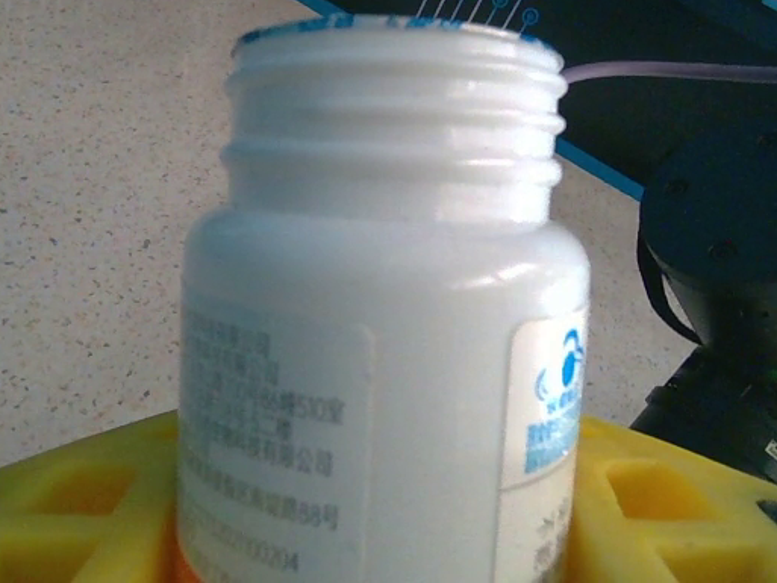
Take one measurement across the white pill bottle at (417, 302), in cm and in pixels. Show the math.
Actual size ≈ 4.3 cm
Endpoints: (184, 296), (587, 307)
Size in pixels = √((587 − 184)² + (307 − 296)²) = 403 px
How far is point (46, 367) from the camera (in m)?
0.26
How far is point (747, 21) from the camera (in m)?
0.55
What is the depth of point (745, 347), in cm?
17.1
